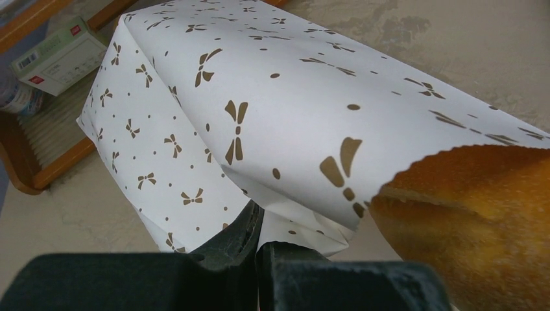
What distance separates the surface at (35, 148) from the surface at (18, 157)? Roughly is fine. 3 centimeters
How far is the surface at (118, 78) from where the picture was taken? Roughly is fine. 24 centimeters
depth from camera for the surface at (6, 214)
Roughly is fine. 41 centimeters
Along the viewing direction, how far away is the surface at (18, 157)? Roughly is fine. 39 centimeters
